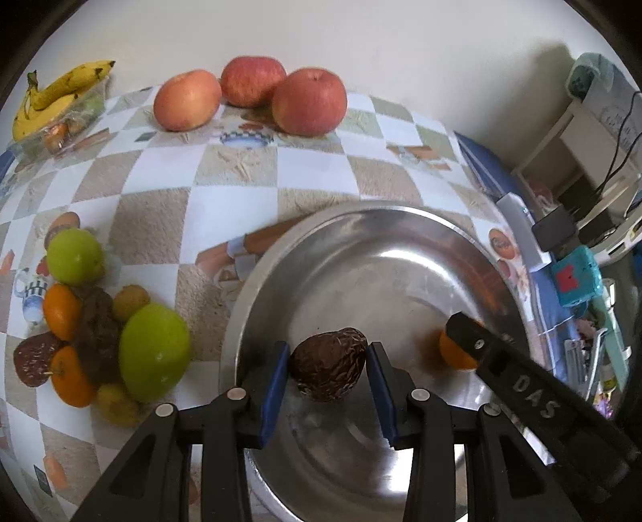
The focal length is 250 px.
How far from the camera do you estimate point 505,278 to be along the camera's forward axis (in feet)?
0.55

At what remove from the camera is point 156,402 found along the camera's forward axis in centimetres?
10.0

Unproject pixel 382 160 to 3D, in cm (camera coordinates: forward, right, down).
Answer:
(22.6, 5.9, -12.5)

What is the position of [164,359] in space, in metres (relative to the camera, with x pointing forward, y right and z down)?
(0.089, -0.071, 0.034)

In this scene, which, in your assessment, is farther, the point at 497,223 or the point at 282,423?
the point at 497,223

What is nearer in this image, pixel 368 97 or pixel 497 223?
pixel 497 223

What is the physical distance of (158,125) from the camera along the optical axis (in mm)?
181

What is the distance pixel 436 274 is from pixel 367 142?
0.550 ft

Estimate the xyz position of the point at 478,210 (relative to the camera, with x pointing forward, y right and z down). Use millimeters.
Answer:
(232, 174, -82)

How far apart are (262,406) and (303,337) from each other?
0.221 ft

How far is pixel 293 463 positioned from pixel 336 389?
4.9 centimetres

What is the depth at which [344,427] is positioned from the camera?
0.407ft

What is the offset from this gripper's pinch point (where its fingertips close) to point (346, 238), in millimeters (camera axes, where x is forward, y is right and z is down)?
(21, 14, -62)

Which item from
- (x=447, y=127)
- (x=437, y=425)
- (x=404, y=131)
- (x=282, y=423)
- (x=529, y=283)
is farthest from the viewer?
(x=447, y=127)

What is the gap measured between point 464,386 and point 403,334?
0.07 meters

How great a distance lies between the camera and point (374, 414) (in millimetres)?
131

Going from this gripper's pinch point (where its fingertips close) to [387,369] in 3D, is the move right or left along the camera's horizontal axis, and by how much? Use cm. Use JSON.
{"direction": "right", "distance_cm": 2.5}

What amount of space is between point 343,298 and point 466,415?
103mm

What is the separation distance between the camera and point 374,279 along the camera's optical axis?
16.5 centimetres

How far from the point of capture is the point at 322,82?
0.17 m

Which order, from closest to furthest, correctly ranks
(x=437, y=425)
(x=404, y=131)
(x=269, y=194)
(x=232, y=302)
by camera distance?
(x=437, y=425)
(x=232, y=302)
(x=269, y=194)
(x=404, y=131)

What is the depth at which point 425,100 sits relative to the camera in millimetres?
310

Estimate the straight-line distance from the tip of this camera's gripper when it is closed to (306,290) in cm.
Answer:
3.5

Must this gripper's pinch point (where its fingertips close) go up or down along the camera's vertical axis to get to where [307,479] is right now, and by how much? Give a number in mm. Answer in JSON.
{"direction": "down", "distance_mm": 70}

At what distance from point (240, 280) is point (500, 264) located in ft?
0.81

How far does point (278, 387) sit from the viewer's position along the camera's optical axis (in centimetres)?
8.9

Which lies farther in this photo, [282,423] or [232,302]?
[232,302]
